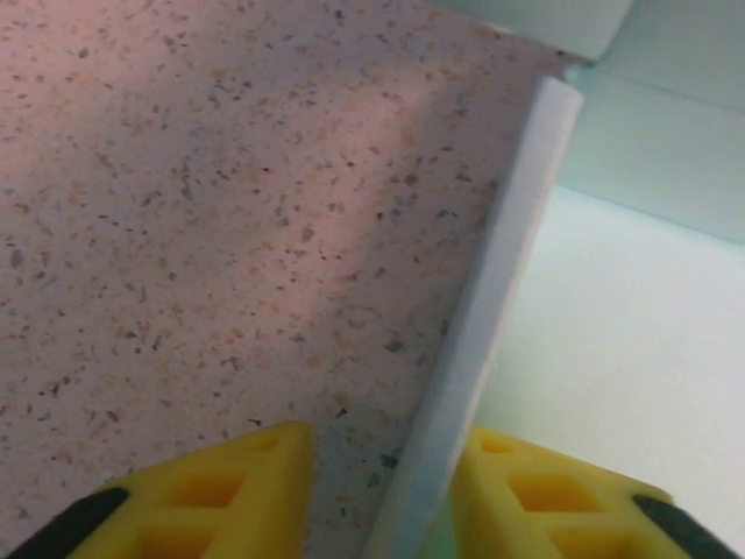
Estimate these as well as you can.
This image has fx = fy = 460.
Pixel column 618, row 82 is 0.042 meters above the countertop.
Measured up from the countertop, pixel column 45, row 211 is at 0.000 meters.
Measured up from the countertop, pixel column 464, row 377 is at 0.040 meters.
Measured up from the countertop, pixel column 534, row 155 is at 0.044 meters.
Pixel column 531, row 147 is 0.044 meters above the countertop.
